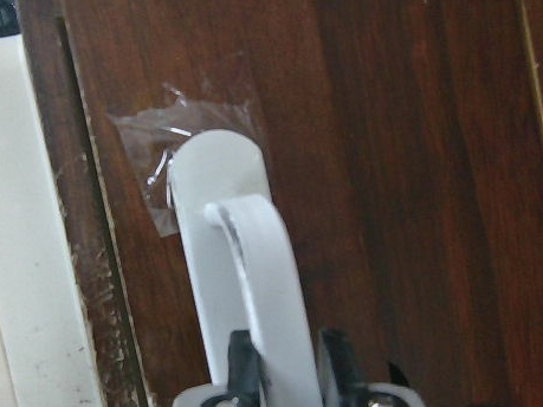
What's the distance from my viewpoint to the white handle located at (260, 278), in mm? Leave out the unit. 141
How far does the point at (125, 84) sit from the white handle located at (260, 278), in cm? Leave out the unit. 9.8
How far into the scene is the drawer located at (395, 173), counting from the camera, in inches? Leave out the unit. 8.8
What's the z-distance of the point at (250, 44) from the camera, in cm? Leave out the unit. 20.9
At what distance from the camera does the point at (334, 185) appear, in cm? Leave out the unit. 21.6
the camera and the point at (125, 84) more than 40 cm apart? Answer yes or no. no
